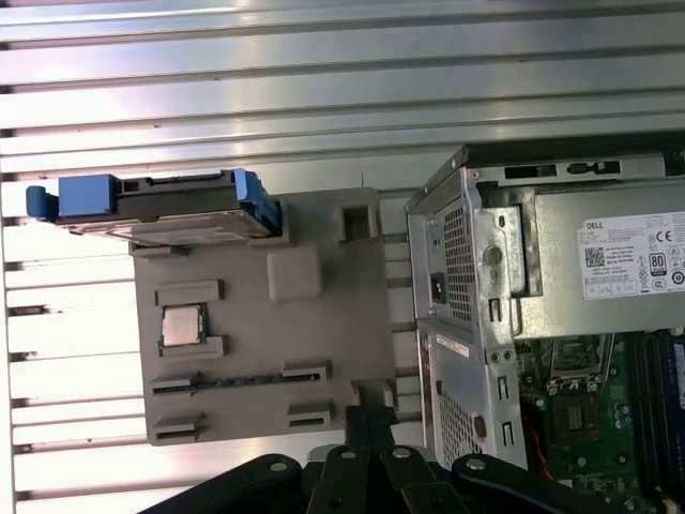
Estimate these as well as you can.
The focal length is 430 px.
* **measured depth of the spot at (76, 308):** 0.373 meters.
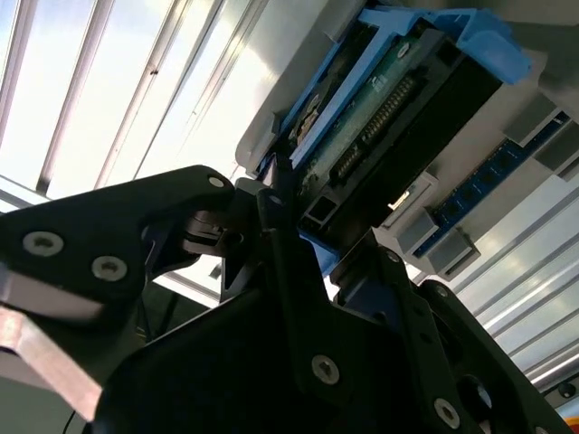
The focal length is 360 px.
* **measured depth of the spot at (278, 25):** 0.225 meters.
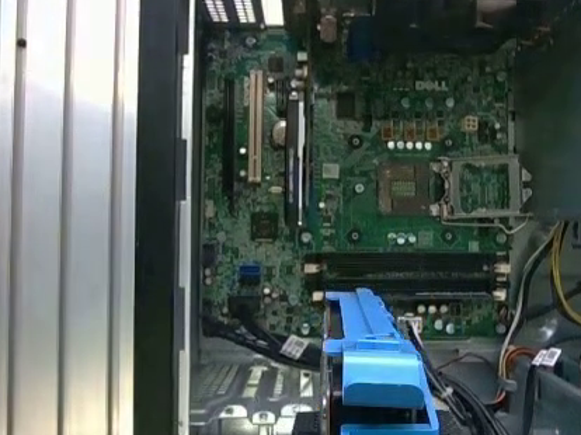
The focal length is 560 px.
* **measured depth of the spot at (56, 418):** 0.458 meters.
